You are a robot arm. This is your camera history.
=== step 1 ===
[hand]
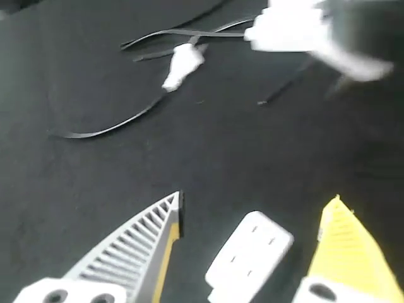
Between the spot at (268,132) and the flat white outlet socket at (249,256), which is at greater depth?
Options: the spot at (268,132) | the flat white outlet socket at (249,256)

the spot at (268,132)

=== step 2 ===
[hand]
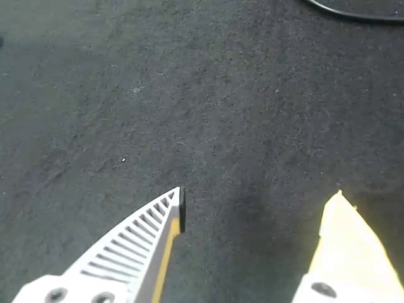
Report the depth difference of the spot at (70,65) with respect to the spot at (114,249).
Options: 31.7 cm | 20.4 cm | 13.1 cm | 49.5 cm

13.1 cm

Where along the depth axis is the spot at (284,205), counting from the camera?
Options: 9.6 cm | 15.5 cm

15.5 cm

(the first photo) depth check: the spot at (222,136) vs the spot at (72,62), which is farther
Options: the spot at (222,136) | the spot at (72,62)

the spot at (72,62)

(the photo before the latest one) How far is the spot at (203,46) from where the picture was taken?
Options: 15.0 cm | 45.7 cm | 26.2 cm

26.2 cm

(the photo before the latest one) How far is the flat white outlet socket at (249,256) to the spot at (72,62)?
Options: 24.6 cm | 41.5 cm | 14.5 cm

24.6 cm

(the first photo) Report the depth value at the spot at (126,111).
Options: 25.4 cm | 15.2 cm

25.4 cm

